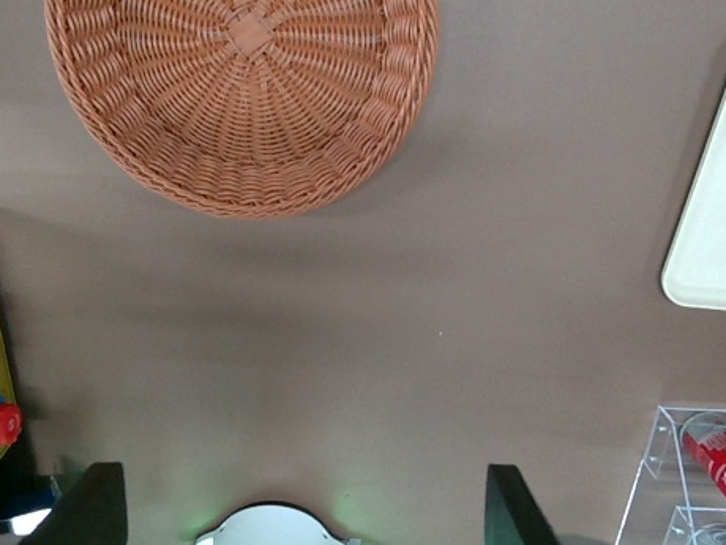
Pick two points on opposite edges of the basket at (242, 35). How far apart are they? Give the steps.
Actual size ≈ 29.0 cm
Edges: (52, 53), (434, 53)
Size in the image = 434 − 52 = 382 px
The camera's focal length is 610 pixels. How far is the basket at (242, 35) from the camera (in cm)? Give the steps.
Depth = focal length × actual size ÷ size in the image = 610 × 29.0 ÷ 382 = 46.3 cm
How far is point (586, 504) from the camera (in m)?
0.731
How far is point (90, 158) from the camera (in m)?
0.551
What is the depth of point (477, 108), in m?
0.533
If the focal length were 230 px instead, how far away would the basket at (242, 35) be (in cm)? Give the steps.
Depth = focal length × actual size ÷ size in the image = 230 × 29.0 ÷ 382 = 17.5 cm
